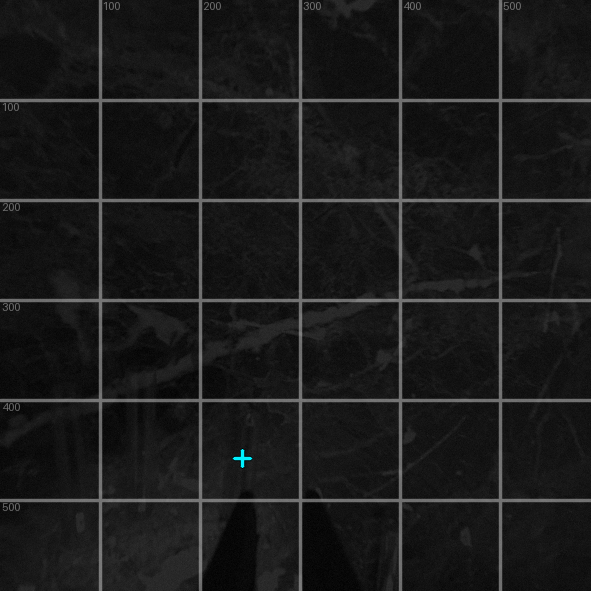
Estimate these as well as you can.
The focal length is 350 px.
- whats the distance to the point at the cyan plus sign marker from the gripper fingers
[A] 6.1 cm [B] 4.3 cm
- B
